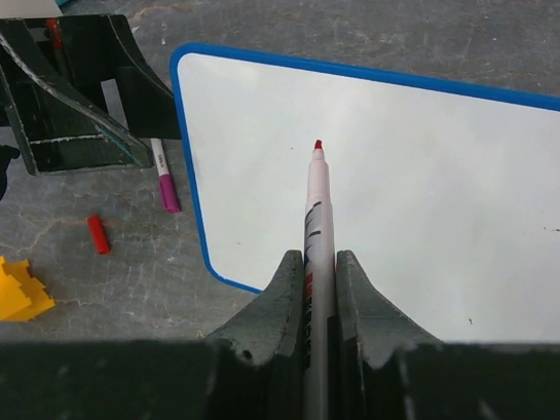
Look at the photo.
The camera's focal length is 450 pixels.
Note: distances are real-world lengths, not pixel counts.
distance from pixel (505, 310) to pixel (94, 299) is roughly 0.388 m
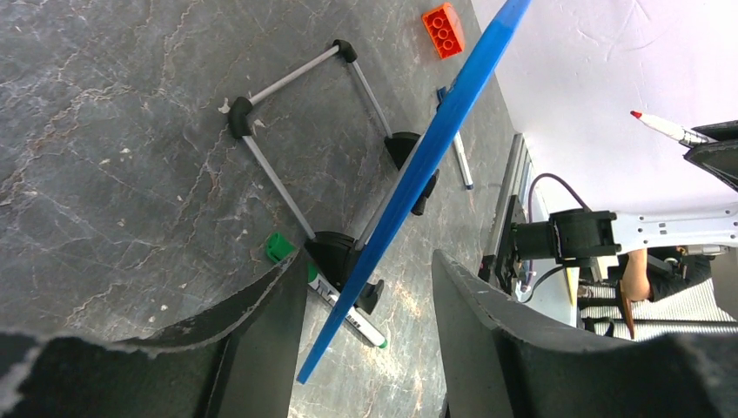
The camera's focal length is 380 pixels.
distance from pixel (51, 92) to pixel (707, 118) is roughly 0.926 m
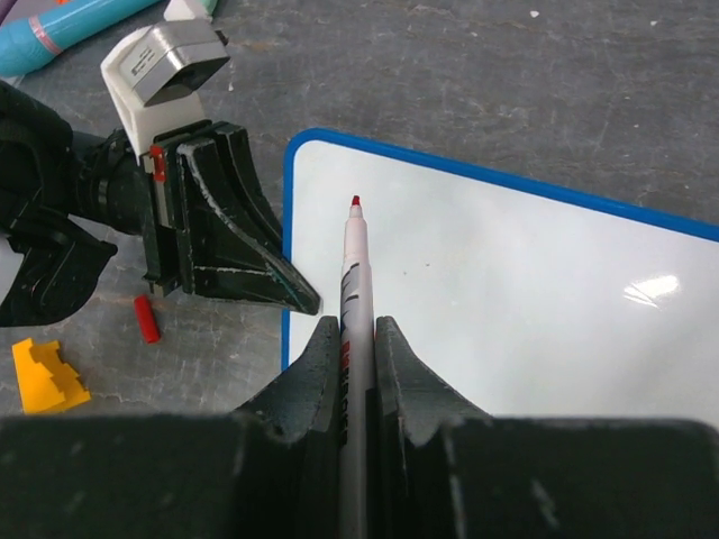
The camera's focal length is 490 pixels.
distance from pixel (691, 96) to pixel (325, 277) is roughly 0.337 m
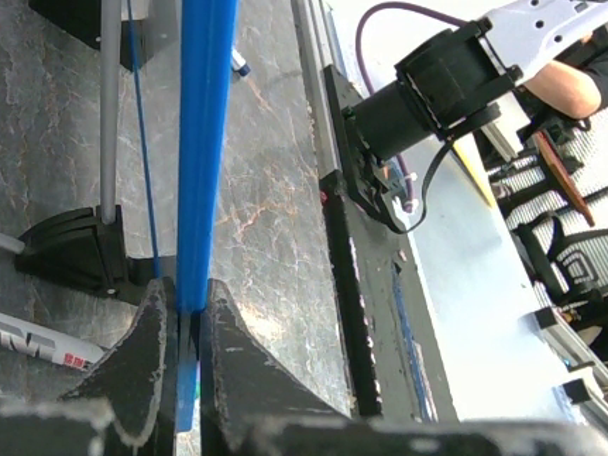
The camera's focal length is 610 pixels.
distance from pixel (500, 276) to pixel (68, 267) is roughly 0.756 m
